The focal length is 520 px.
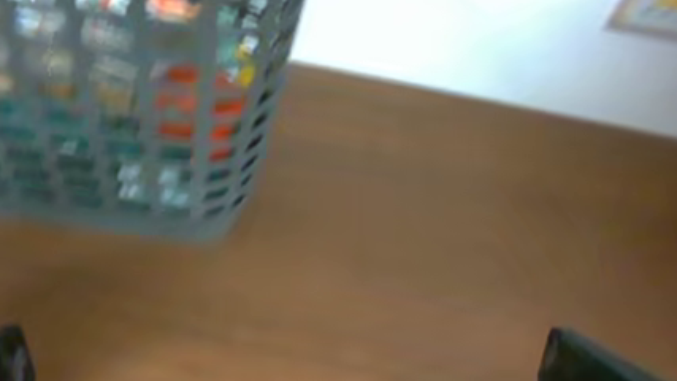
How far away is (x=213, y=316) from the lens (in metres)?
0.396

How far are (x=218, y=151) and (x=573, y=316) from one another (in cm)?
34.2

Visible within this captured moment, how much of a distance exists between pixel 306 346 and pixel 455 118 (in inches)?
14.56

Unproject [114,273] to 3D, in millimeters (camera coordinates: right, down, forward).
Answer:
(-180, 67, 401)

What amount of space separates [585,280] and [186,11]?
43.8 centimetres

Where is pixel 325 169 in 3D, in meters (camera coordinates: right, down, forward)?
(-0.015, -0.023, 0.538)

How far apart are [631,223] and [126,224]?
51.7cm

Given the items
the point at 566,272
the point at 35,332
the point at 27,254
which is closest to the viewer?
the point at 35,332

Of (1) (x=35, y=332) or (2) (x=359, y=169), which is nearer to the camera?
(1) (x=35, y=332)

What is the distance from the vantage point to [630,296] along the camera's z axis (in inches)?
20.04

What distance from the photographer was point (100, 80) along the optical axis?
28.5 cm

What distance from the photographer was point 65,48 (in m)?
0.267

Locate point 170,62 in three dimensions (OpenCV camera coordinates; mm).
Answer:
(-95, -72, 280)

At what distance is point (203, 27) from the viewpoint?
0.263 metres

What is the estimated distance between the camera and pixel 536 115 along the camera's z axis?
27.44 inches

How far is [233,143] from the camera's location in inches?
13.40

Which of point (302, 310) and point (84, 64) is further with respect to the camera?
point (302, 310)

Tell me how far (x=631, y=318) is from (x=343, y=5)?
0.439 meters

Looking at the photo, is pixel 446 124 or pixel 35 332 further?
pixel 446 124

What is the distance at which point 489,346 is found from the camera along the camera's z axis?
43.5cm

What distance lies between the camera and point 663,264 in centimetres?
54.9

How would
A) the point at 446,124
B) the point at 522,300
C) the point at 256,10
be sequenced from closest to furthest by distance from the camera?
1. the point at 256,10
2. the point at 522,300
3. the point at 446,124

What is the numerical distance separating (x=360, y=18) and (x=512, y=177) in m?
0.258
